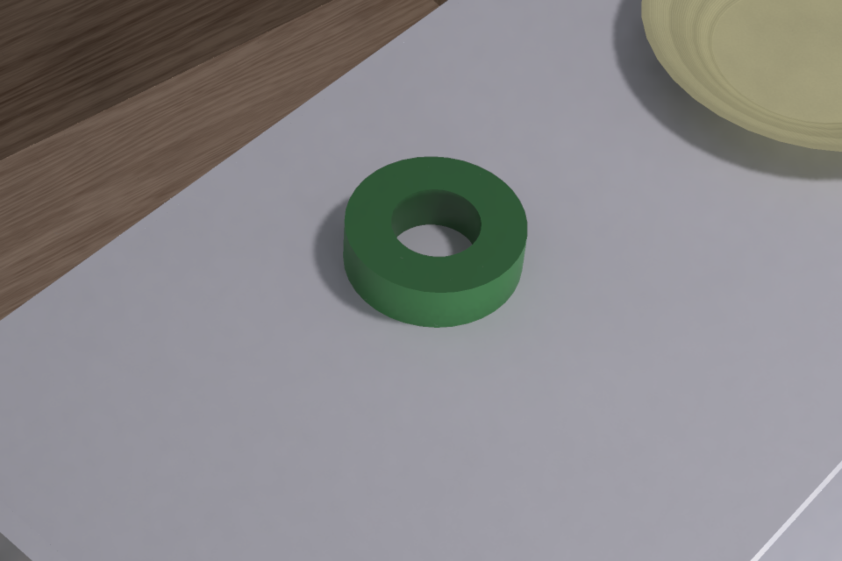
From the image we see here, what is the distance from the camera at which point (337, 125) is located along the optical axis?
27.68 inches

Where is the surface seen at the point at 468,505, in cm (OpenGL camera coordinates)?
(1.5, -7.3, -59.4)

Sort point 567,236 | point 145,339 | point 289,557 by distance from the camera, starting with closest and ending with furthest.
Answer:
1. point 289,557
2. point 145,339
3. point 567,236

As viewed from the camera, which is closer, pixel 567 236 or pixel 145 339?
pixel 145 339

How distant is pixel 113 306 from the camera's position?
640mm

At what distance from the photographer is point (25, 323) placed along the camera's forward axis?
2.075ft

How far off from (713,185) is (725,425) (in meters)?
0.112

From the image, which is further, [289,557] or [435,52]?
[435,52]

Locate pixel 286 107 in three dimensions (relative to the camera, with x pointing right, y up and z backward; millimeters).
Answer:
(-97, 125, -1327)

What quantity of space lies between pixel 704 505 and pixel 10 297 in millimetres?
702

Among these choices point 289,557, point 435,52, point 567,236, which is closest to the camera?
point 289,557

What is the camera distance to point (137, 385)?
618 mm

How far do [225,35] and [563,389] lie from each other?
210.4 cm

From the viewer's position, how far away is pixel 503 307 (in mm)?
649

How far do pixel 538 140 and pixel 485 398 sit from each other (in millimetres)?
126

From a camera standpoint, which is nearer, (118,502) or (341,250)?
(118,502)

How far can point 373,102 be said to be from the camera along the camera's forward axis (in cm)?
71.3

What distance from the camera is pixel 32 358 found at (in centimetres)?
62.3

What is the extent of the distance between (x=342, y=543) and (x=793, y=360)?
0.573 ft

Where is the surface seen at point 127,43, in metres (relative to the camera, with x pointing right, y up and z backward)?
(-0.423, 0.342, -2.645)

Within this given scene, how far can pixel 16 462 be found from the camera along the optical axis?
0.595m

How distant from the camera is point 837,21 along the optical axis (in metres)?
0.753

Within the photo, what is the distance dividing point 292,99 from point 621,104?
2.099 feet
